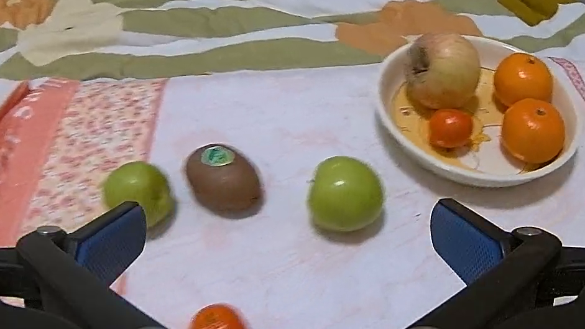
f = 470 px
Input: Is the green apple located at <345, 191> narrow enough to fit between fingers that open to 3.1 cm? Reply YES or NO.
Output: NO
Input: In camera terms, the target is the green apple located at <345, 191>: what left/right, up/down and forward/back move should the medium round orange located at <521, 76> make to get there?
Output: 17.7 cm to the left / 8.5 cm down / 7.8 cm back
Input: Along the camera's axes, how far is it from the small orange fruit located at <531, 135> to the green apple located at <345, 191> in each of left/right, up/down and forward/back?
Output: 16.1 cm to the left / 3.4 cm down / 3.1 cm back
